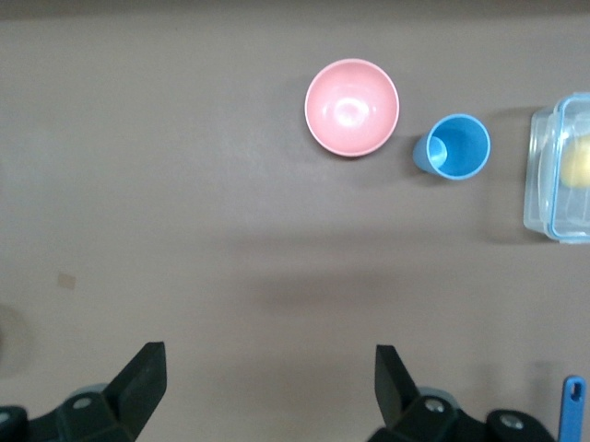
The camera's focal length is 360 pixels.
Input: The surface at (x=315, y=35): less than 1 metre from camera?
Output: Yes
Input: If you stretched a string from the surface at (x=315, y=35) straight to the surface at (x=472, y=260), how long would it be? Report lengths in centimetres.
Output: 44.1 centimetres or so.
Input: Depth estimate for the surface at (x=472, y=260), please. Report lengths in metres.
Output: About 0.586 metres.
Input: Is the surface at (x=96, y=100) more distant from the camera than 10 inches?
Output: Yes
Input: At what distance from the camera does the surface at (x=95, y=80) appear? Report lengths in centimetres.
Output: Roughly 56.5 centimetres from the viewpoint.
